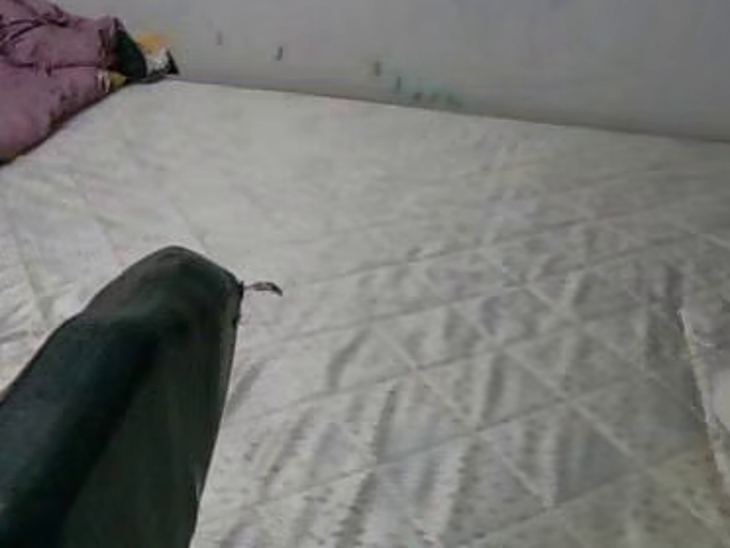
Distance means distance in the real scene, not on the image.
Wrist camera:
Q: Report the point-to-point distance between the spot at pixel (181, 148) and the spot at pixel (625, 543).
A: 90 cm
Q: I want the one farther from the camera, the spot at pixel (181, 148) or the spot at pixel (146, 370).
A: the spot at pixel (181, 148)
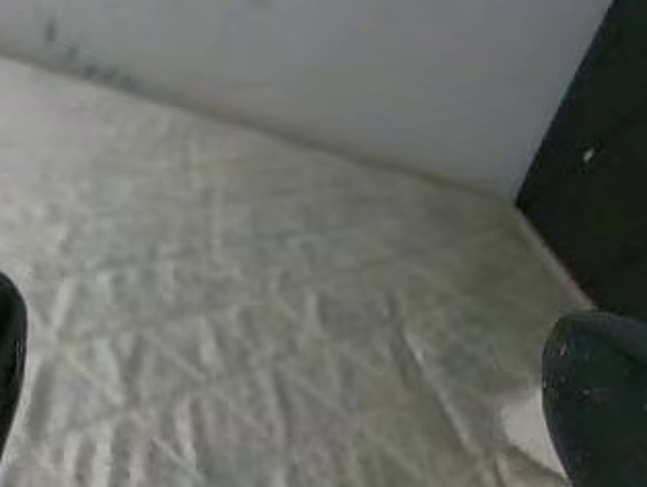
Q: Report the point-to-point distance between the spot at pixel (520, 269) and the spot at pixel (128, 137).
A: 60 cm
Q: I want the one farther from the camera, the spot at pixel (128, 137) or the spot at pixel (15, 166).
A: the spot at pixel (128, 137)
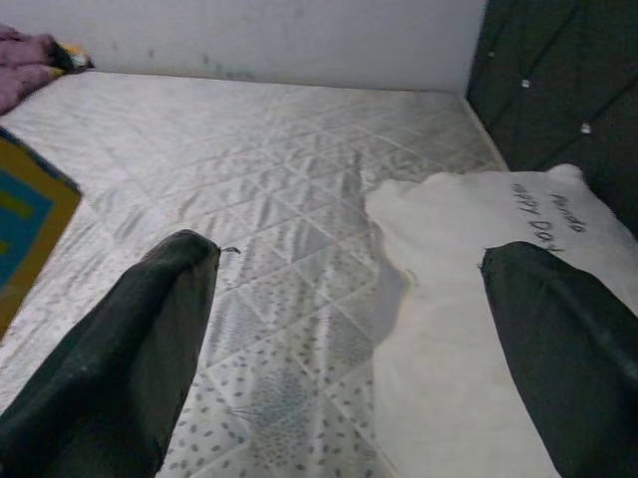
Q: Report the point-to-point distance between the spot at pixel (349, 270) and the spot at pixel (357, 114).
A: 63 cm
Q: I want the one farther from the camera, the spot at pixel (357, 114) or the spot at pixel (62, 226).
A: the spot at pixel (357, 114)
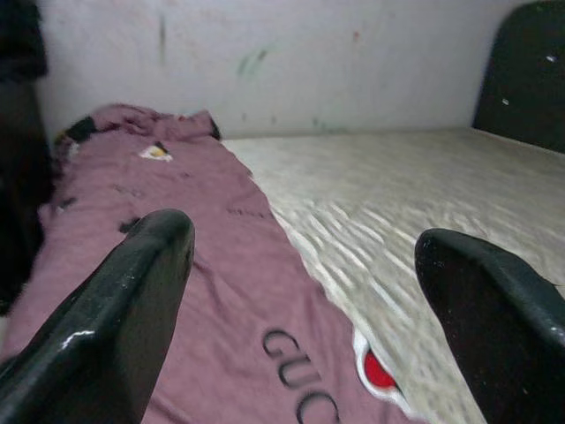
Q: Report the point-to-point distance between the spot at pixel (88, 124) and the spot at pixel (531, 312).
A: 129 cm
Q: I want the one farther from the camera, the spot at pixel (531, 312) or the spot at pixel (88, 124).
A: the spot at pixel (88, 124)
